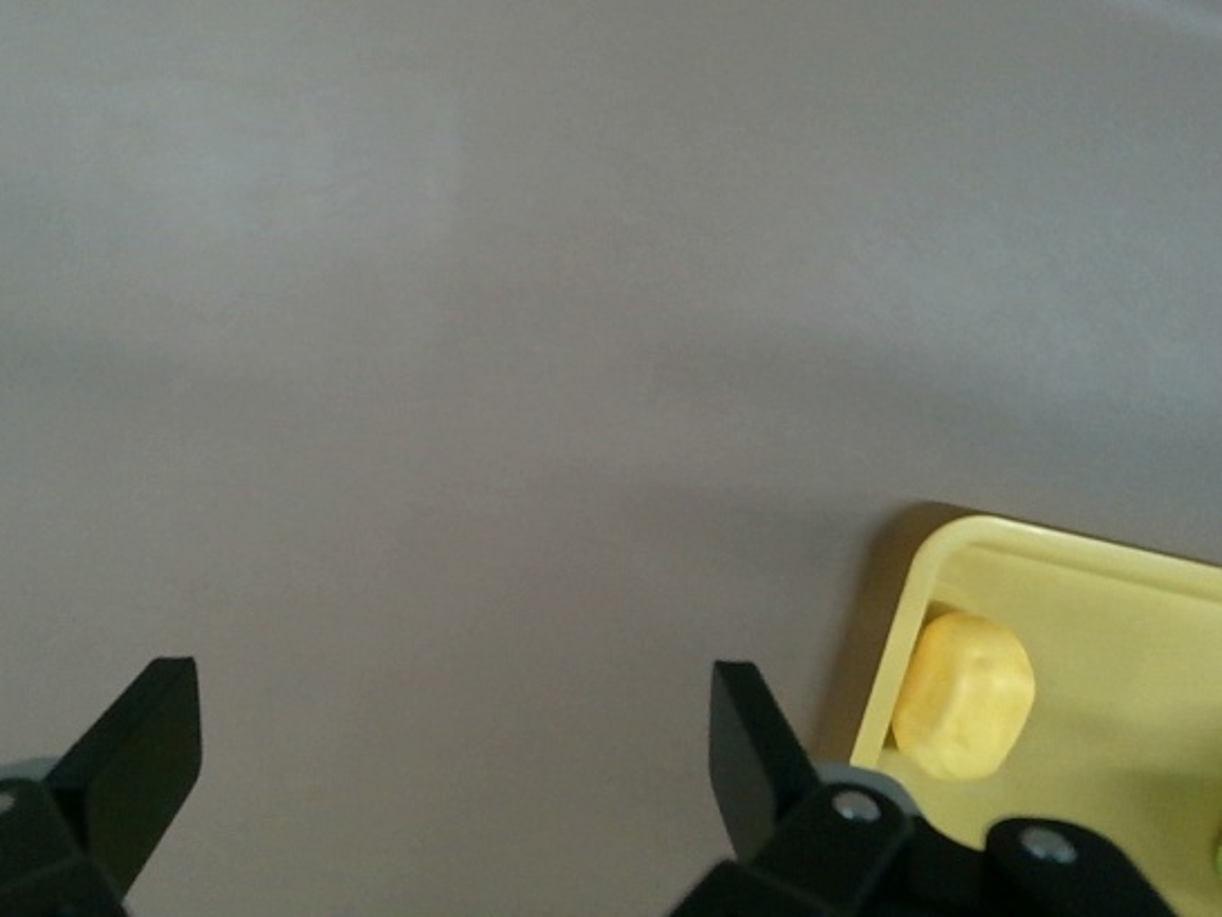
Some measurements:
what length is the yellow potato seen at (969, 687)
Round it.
3 inches.

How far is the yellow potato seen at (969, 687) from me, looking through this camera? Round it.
18 inches.

